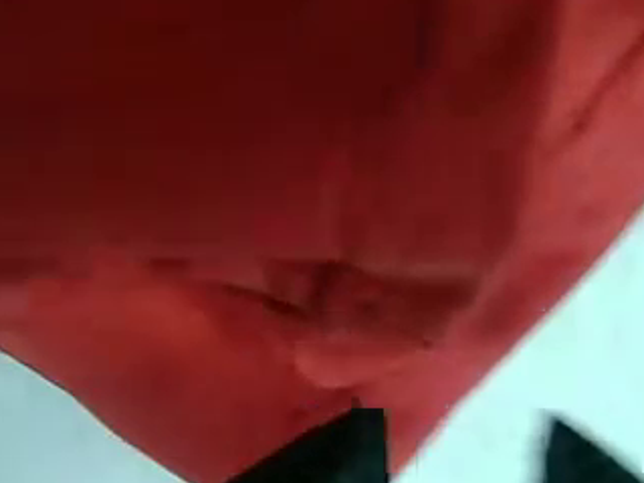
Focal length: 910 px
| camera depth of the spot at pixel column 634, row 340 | 6.7 inches |
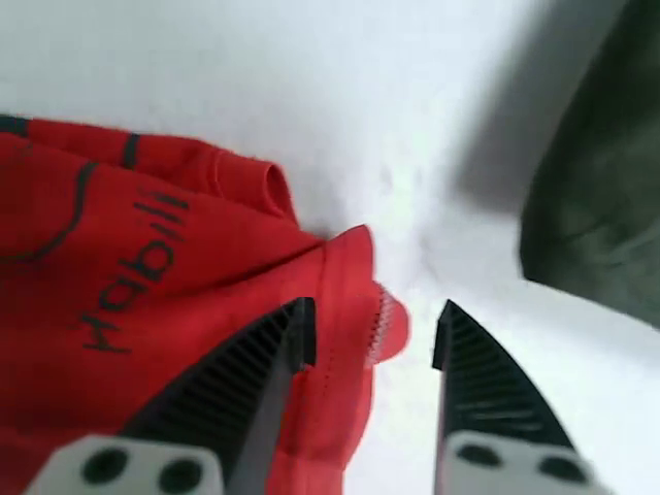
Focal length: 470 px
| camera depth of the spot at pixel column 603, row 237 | 5.3 inches |
